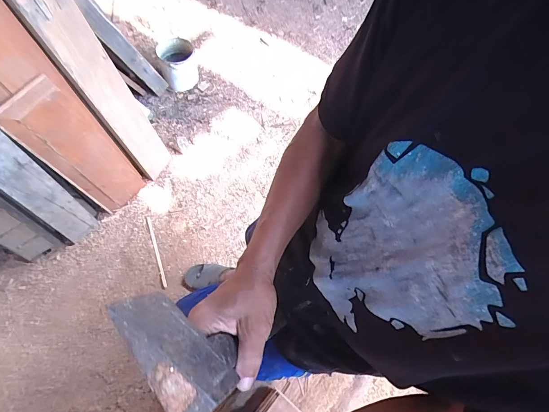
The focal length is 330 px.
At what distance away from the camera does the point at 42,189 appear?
1.071 metres

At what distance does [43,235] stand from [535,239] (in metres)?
1.430

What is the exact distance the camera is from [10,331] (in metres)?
1.155

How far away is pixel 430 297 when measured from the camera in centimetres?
26.1

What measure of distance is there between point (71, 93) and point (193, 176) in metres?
0.564

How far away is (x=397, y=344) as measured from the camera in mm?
313

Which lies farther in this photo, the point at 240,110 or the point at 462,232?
the point at 240,110

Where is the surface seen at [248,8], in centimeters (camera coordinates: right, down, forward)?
(-15.3, -119.1, 203.8)

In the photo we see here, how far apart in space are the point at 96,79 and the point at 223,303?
99.0cm

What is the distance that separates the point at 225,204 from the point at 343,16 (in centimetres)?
142.5

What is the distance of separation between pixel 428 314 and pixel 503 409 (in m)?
0.080

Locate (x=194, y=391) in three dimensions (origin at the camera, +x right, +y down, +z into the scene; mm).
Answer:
(-56, 131, 232)

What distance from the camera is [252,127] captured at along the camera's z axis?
1608 millimetres

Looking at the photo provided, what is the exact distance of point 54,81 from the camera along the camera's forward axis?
3.098 ft

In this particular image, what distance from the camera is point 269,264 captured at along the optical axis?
371 millimetres

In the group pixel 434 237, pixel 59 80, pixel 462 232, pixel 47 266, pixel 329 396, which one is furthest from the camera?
pixel 47 266

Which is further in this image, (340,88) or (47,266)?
(47,266)

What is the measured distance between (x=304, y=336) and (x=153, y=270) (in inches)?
37.76

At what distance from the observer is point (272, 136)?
1.620 metres

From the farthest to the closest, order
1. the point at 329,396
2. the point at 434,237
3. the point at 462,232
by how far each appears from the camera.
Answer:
the point at 329,396, the point at 434,237, the point at 462,232

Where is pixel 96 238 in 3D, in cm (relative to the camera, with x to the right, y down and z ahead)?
(-69.1, 12.6, 129.8)

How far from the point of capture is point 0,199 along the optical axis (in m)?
1.058

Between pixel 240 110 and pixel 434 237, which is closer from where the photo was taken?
pixel 434 237
